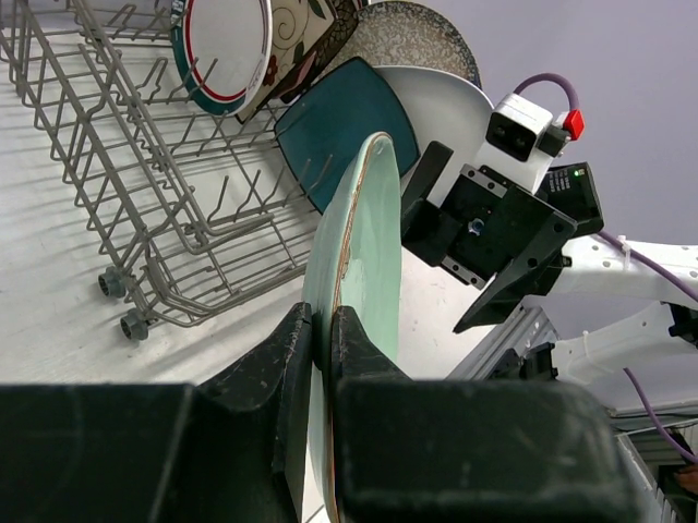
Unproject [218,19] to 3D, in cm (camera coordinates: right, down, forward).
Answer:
(-15.4, -31.1, 53.4)

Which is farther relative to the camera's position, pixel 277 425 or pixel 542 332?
pixel 542 332

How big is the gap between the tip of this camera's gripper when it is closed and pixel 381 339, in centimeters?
6.7

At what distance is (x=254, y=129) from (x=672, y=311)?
637 millimetres

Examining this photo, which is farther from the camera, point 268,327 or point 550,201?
point 268,327

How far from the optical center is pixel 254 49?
1.682 ft

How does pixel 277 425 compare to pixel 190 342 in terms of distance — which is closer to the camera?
pixel 277 425

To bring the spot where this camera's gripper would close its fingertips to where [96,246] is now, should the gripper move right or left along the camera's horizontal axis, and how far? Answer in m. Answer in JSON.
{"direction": "left", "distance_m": 0.271}

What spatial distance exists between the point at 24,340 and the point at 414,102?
1.753 feet

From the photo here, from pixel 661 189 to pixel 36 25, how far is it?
0.950m

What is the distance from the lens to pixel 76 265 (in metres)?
0.462

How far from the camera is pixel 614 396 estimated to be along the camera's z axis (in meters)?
0.946

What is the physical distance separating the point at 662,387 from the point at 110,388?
3.614 ft

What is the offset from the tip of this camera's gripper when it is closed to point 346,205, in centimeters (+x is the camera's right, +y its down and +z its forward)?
(0.7, -3.8, 0.4)

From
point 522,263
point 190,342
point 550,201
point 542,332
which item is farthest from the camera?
point 542,332

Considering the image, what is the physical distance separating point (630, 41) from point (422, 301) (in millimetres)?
580

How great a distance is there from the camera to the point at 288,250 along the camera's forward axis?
62.5 centimetres

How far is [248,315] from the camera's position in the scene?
56.0cm

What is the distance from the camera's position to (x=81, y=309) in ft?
1.467

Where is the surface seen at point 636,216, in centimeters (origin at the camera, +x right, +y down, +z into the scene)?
(57.1, -9.5, 81.9)

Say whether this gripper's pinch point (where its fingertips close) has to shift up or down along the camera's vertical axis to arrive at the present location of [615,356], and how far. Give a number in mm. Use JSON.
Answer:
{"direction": "down", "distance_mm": 112}

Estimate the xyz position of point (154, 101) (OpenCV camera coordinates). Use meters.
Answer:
(-0.252, -0.222, 0.575)

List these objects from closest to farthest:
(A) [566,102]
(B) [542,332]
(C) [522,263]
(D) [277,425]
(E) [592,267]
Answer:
(D) [277,425] → (C) [522,263] → (E) [592,267] → (A) [566,102] → (B) [542,332]

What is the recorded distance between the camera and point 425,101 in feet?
1.894

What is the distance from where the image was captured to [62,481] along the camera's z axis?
0.030 m

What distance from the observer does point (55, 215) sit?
468 mm

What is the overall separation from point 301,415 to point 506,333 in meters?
0.877
